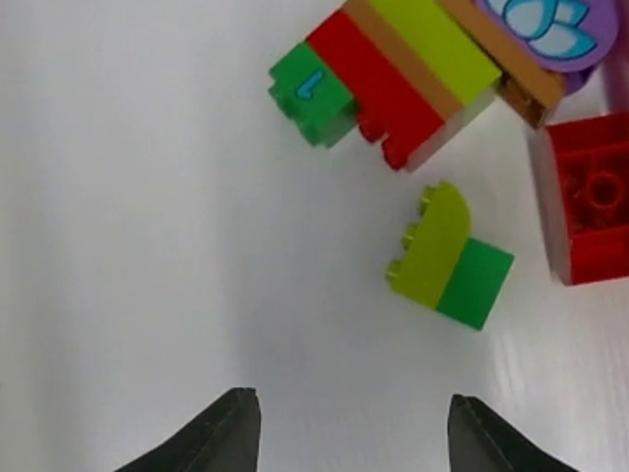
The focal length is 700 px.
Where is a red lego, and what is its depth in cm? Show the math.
Location: (596, 182)
Opposite edges: (584, 120), (610, 278)
Size in pixels = √((610 − 584)² + (278 − 120)²) = 160 px
True size ≈ 6.1 cm
Depth = focal length × true size ÷ size in pixels = 700 × 6.1 ÷ 160 = 26.7 cm
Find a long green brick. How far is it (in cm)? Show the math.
Location: (466, 71)
Opposite edges: (414, 49), (449, 16)
Size in pixels = √((449 − 414)² + (49 − 16)²) = 48 px
True size ≈ 1.8 cm
Depth = focal length × true size ÷ size in pixels = 700 × 1.8 ÷ 48 = 26.2 cm
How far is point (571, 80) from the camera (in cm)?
27.3
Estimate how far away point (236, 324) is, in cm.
30.2
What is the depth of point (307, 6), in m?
0.304
